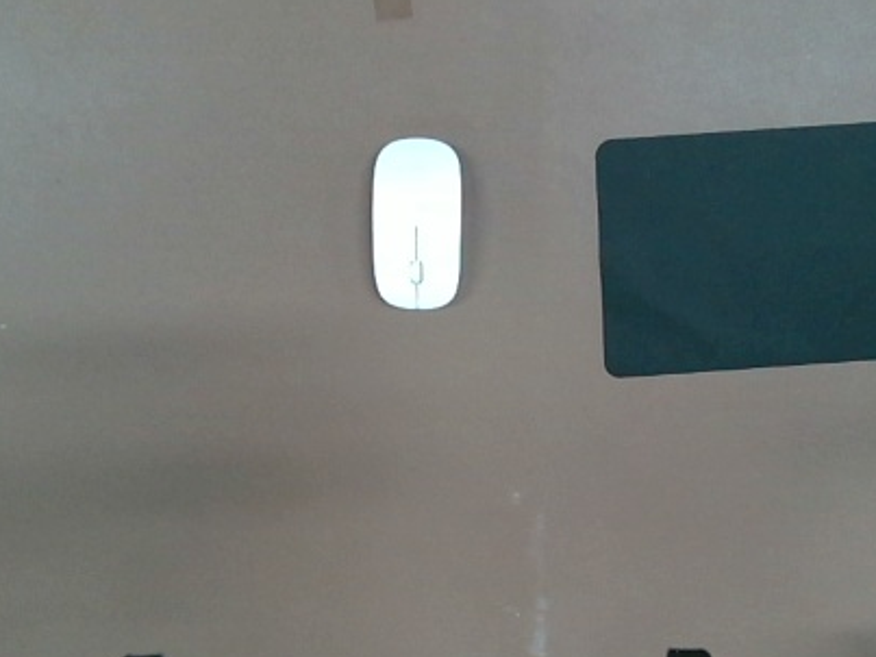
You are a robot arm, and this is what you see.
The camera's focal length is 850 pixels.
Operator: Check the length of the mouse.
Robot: It's 11.4 centimetres long.
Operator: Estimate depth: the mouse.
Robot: It's 55.6 centimetres away.
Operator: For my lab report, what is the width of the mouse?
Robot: Looks like 5.8 centimetres.
